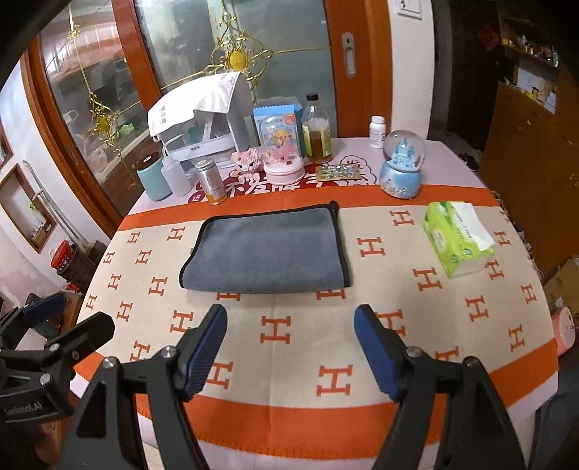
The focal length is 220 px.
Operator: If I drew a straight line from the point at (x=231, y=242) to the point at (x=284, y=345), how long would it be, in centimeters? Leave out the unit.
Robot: 22.9
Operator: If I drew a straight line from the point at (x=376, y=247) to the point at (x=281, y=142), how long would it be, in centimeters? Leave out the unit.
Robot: 37.5
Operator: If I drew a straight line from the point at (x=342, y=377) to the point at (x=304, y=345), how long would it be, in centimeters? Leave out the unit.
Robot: 7.5
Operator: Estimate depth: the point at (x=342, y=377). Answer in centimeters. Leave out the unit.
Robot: 26.2
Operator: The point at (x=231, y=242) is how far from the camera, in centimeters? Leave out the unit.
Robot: 43.1
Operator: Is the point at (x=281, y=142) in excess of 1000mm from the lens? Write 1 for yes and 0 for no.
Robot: 0
